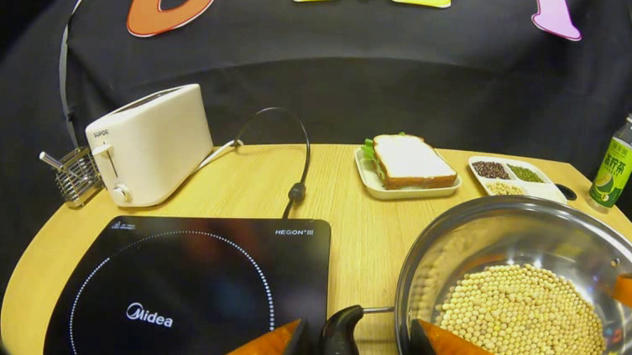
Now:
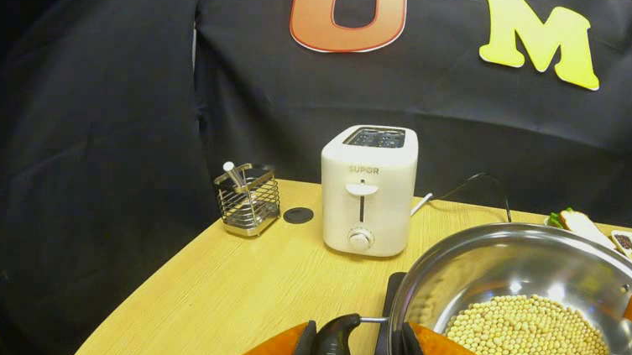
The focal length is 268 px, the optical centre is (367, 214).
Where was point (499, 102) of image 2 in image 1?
[314, 37]
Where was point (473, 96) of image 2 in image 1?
[283, 37]
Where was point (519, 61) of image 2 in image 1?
out of view
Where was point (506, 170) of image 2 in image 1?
[333, 106]
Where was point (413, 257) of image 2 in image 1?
[172, 204]
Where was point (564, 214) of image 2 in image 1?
[381, 141]
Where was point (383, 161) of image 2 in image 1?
[114, 122]
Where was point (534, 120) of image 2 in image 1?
[360, 47]
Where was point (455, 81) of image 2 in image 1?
[263, 28]
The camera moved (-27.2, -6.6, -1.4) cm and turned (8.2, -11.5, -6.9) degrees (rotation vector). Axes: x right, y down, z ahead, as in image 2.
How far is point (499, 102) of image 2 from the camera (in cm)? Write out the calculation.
In image 1: (314, 37)
Lens distortion: too large to triangulate
Depth ≈ 51.4 cm
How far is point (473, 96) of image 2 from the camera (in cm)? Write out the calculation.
In image 1: (283, 37)
Lens distortion: too large to triangulate
Depth ≈ 51.7 cm
